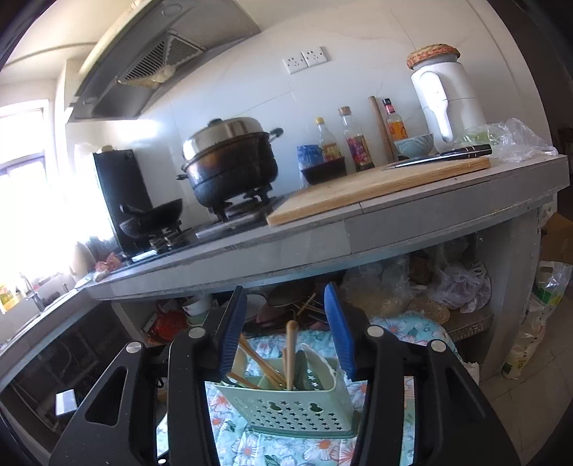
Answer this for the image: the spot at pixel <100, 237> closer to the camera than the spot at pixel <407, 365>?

no

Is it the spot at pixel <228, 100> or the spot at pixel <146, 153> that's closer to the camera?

the spot at pixel <228, 100>

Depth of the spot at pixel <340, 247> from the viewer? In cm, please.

33.3 cm

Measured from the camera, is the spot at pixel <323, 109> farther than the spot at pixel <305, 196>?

yes

